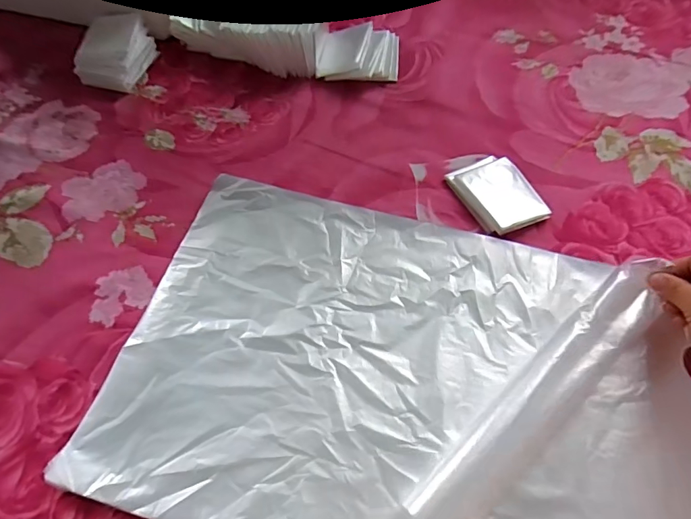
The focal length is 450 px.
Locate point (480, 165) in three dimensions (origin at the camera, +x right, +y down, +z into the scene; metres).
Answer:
(0.145, -0.101, 0.481)

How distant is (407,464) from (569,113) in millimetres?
436

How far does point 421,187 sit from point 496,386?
0.718 feet

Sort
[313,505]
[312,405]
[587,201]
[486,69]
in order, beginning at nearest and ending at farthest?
1. [313,505]
2. [312,405]
3. [587,201]
4. [486,69]

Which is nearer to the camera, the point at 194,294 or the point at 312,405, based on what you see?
the point at 312,405

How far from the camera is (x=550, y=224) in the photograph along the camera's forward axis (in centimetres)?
45.2

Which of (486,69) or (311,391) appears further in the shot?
(486,69)

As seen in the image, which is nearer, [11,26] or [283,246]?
[283,246]

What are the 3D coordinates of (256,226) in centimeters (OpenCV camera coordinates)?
(-8.9, -3.3, 44.7)

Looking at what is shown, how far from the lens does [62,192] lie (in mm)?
478

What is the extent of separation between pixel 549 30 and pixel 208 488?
671 mm

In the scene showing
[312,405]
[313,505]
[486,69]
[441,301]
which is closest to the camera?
[313,505]

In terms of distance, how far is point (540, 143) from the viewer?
505 millimetres

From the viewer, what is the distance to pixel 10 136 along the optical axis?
50.7cm

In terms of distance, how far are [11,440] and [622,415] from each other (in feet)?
1.606

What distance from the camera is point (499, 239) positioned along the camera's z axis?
0.435m

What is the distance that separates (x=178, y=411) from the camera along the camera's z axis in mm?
361

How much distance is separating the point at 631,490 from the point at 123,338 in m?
0.426

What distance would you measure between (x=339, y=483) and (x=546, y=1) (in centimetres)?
67.9

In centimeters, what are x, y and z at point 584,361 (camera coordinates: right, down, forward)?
(18.8, 8.1, 35.1)

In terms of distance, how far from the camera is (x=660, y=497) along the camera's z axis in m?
0.327

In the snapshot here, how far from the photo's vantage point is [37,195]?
474 millimetres

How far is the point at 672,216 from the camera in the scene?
449 millimetres
